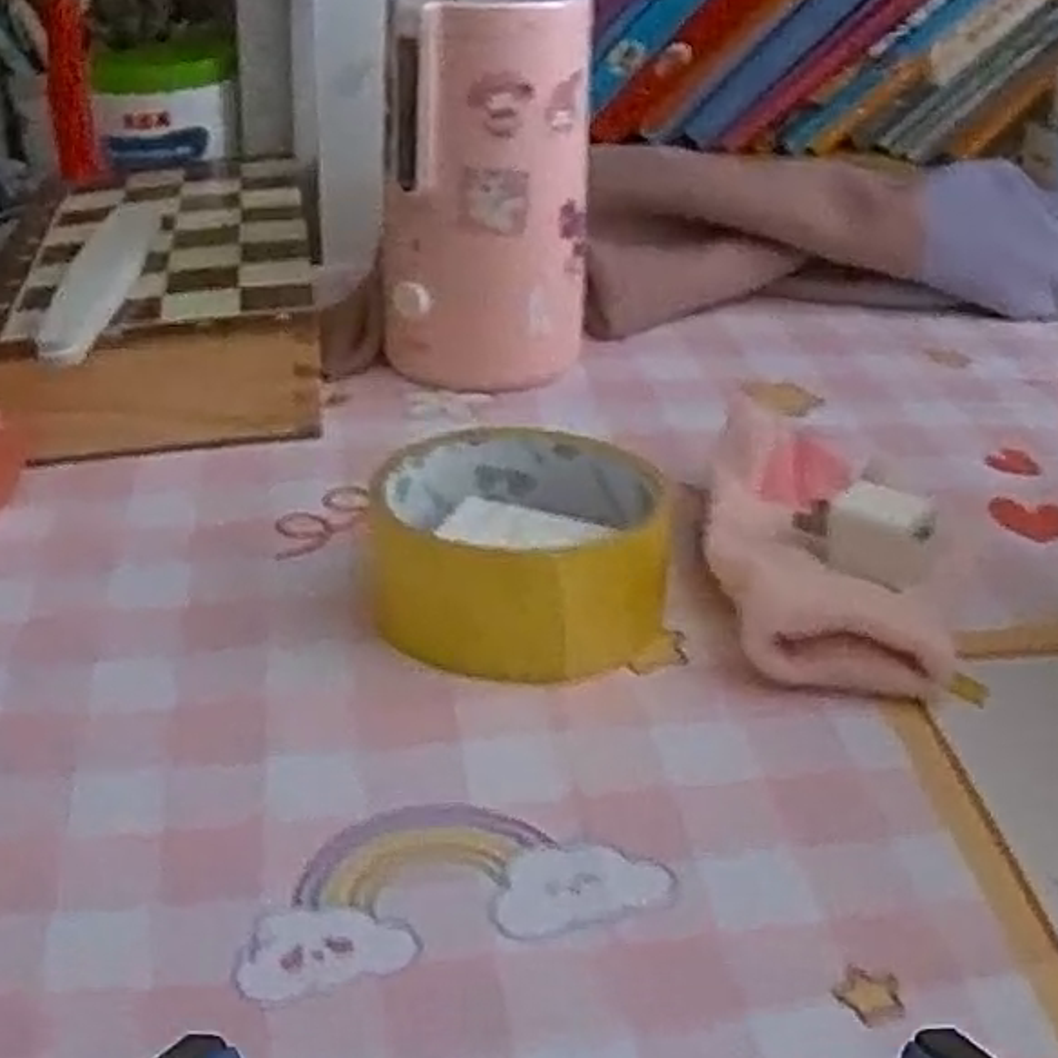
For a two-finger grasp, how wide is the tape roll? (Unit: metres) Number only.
0.086
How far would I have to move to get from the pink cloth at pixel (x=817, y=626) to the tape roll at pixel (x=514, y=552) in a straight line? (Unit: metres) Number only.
0.087
